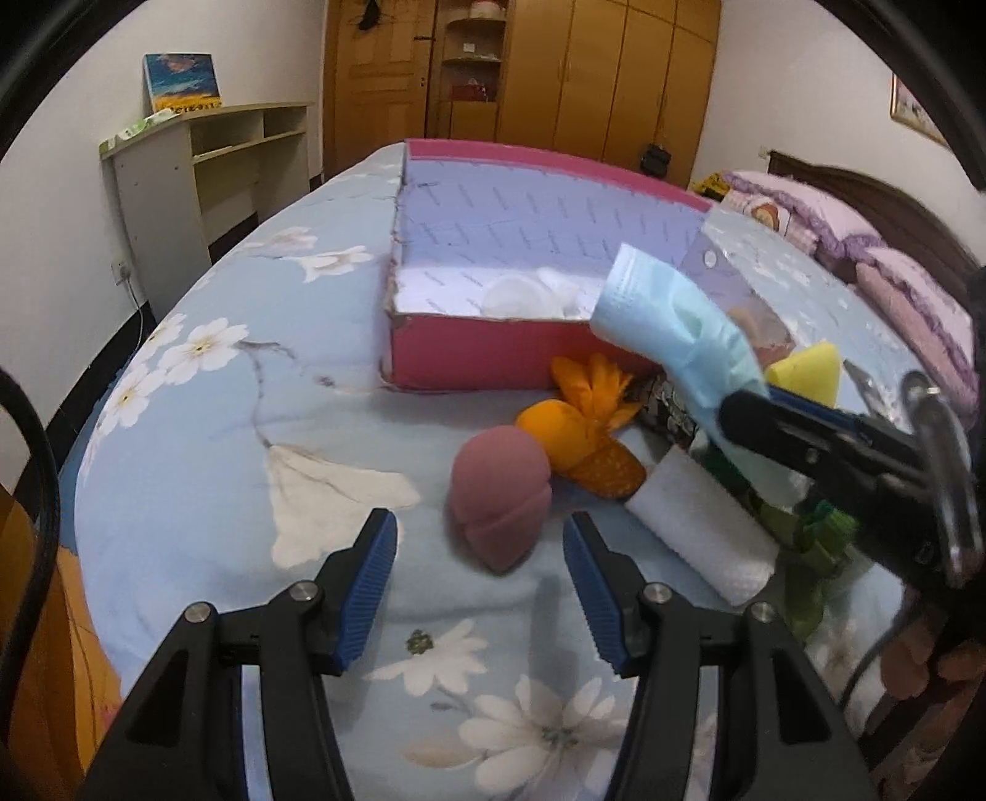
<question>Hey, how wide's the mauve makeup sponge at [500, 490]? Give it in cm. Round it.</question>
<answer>4 centimetres</answer>
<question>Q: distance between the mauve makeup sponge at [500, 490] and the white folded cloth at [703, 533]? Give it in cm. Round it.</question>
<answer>9 centimetres</answer>
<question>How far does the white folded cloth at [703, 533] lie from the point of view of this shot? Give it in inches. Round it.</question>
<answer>5 inches</answer>
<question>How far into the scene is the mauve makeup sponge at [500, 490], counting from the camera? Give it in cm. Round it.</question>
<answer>13 centimetres</answer>
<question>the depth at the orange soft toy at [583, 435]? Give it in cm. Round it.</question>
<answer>15 centimetres</answer>
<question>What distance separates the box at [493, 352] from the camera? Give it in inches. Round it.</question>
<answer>7 inches</answer>
